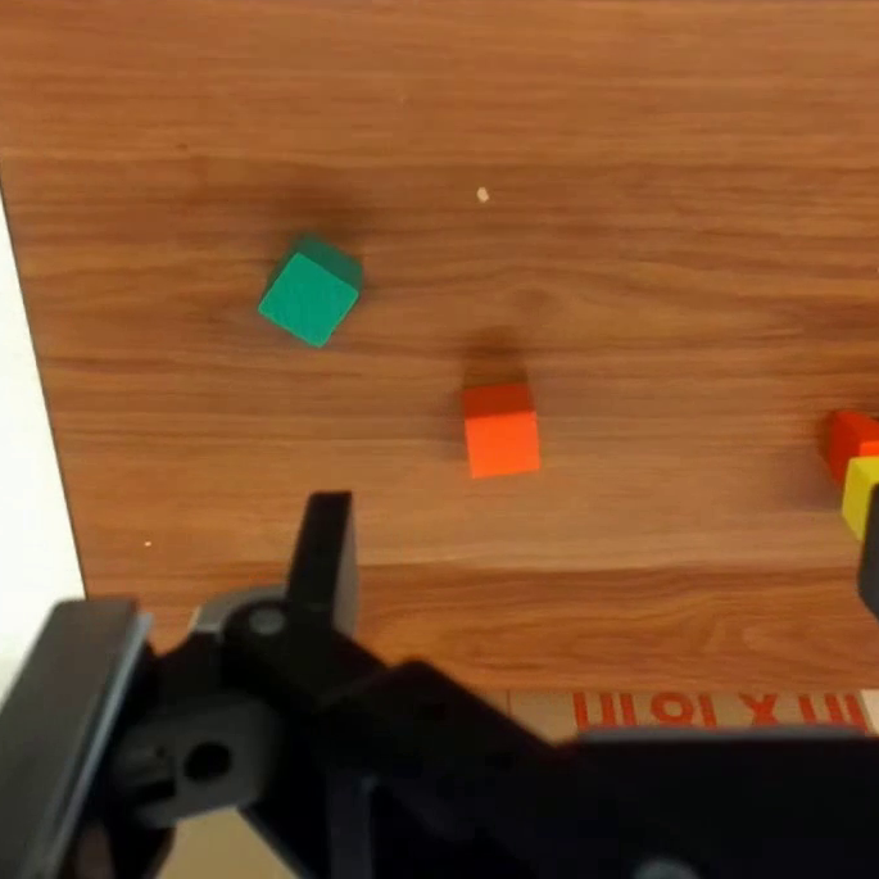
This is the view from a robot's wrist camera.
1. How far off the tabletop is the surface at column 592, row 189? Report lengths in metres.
Its height is 0.000 meters.
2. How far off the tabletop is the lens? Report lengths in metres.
It's 0.364 meters up.
